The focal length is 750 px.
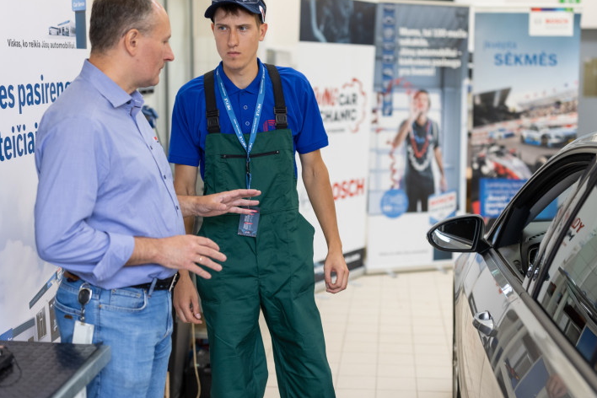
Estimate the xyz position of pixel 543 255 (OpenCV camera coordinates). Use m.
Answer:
(0.62, 0.14, 1.89)

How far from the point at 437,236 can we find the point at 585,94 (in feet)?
32.1

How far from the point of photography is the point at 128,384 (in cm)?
192

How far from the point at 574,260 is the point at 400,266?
4.54 meters

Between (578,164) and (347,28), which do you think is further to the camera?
(347,28)

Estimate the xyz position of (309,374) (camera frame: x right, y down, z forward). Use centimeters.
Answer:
(4, 59, 253)

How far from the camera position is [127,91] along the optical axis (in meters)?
1.97

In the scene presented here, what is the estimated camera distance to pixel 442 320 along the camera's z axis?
503cm

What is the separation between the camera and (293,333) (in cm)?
249

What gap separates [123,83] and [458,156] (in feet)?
15.5

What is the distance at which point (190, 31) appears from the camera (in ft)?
20.4

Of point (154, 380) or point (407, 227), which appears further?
point (407, 227)

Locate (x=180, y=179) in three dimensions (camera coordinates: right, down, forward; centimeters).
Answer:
(-40, -7, 257)

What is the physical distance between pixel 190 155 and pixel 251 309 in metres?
0.56

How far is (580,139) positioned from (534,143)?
4680 mm

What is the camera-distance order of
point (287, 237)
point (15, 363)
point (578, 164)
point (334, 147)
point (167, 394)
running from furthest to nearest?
point (334, 147)
point (167, 394)
point (287, 237)
point (578, 164)
point (15, 363)

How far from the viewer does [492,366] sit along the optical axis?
5.84ft

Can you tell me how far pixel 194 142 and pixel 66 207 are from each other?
870 mm

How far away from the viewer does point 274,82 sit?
2.51 metres

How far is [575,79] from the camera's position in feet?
21.3

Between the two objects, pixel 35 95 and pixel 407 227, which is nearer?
pixel 35 95

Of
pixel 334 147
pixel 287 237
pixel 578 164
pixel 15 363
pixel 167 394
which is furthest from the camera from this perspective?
pixel 334 147

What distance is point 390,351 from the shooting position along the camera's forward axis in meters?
4.46
